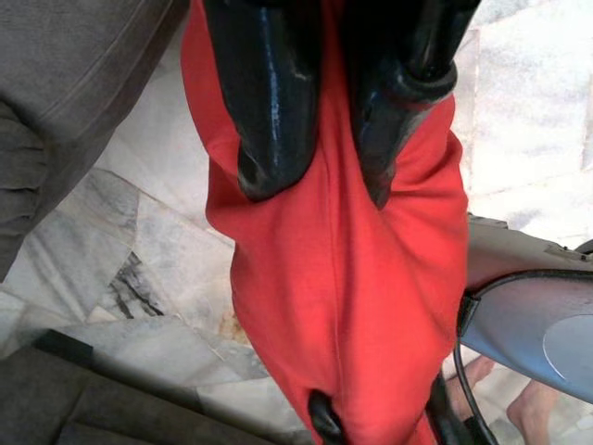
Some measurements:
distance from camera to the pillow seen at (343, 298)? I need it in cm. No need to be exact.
Its depth is about 8 centimeters.
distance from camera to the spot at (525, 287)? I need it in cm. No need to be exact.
Its depth is about 23 centimeters.
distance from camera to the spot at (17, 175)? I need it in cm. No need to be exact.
Its depth is about 29 centimeters.
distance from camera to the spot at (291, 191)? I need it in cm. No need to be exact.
Its depth is about 7 centimeters.
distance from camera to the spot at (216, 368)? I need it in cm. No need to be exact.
Its depth is about 108 centimeters.
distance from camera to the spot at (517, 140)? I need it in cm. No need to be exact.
Its depth is about 82 centimeters.
